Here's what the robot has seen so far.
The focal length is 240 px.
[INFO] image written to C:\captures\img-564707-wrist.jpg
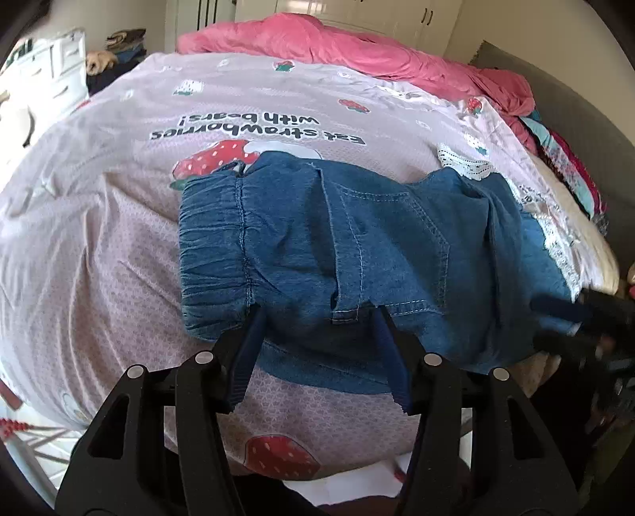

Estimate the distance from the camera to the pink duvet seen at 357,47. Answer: It's roughly 60.5 cm from the lens.
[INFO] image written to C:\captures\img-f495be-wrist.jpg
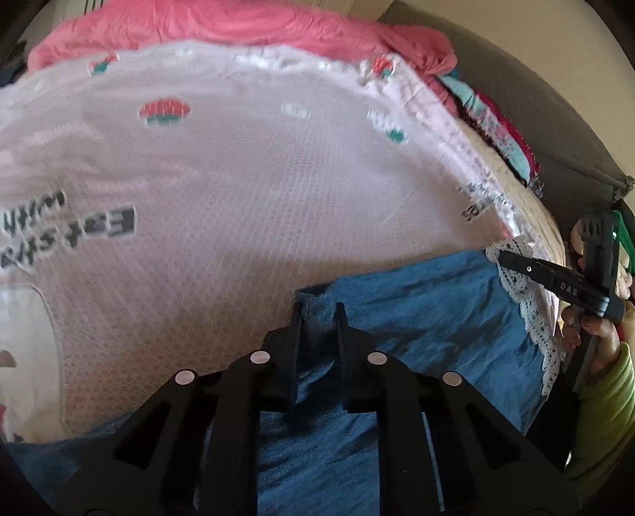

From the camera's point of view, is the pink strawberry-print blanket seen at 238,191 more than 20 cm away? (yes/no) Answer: No.
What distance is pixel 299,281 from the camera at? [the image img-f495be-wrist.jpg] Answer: It's about 14.1 cm away.
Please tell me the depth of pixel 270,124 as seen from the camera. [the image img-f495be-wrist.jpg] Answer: Pixel 270,124 sits about 22.1 cm away.
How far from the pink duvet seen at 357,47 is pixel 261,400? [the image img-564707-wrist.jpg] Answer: They're about 93.9 cm apart.
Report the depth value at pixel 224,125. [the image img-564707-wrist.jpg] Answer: 25.5 cm or so.
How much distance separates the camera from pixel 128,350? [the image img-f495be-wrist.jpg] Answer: Pixel 128,350 sits about 8.3 cm away.
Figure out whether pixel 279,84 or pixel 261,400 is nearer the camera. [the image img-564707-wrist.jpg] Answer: Pixel 261,400, by the look of it.
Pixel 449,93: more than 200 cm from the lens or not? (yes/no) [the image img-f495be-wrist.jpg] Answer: No.
